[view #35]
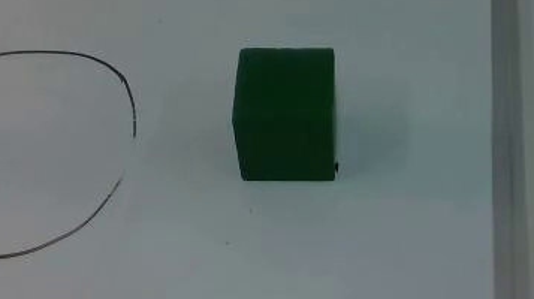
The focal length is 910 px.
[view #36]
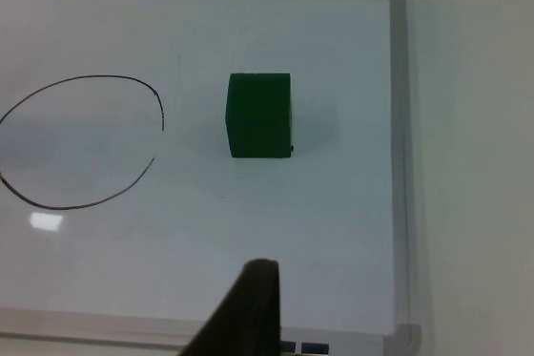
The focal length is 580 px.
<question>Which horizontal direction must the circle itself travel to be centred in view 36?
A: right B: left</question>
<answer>A</answer>
